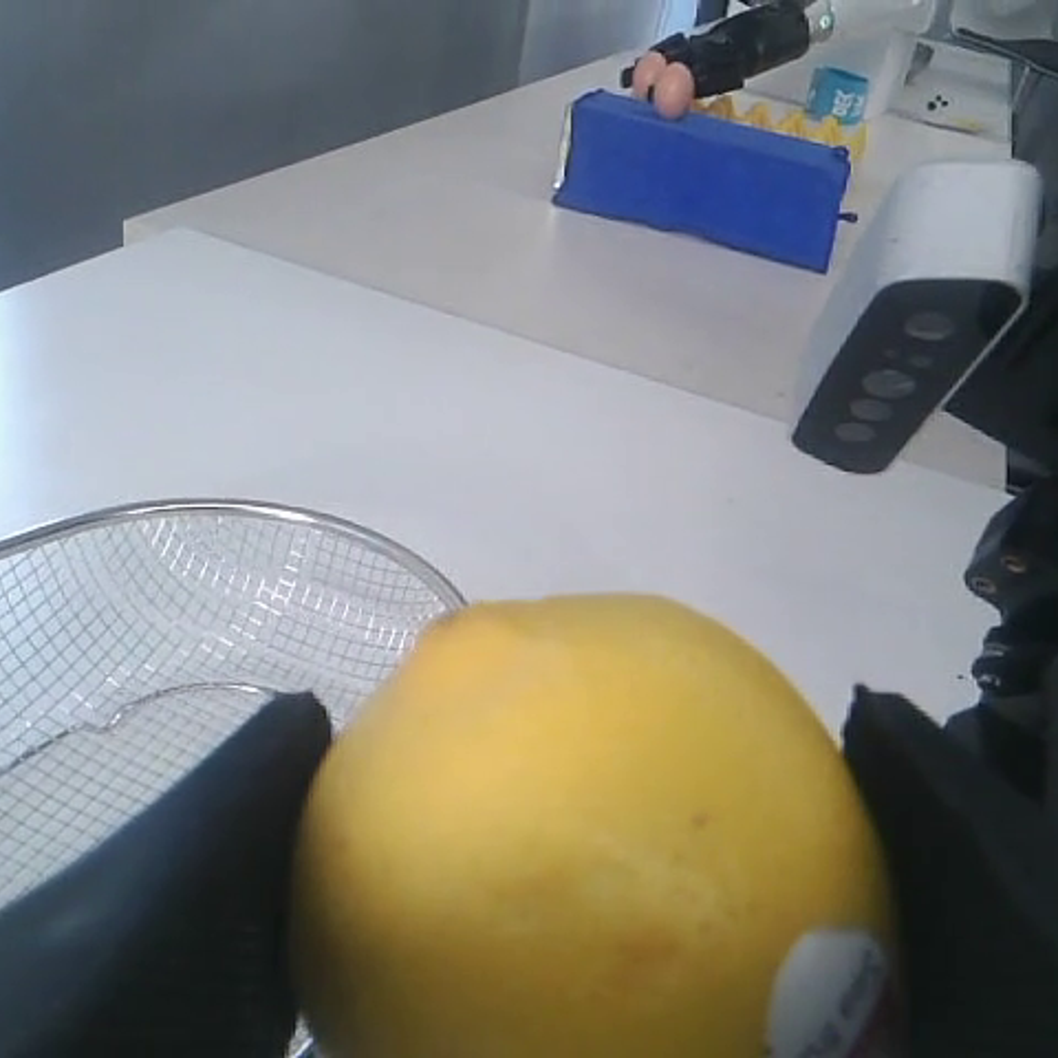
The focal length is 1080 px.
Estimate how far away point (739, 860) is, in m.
0.089
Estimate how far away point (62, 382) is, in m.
0.618
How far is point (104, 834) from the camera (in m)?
0.365
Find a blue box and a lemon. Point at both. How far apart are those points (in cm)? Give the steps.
Blue box: at (706, 184), depth ≈ 103.3 cm
Lemon: at (589, 829), depth ≈ 8.8 cm
Difference in the image plane ≈ 33.3 cm
Depth difference = 103.3 − 8.8 = 94.5 cm
Total distance = √(difference in the image plane² + depth difference²) = √(33.3² + 94.5²) = 100.2 cm
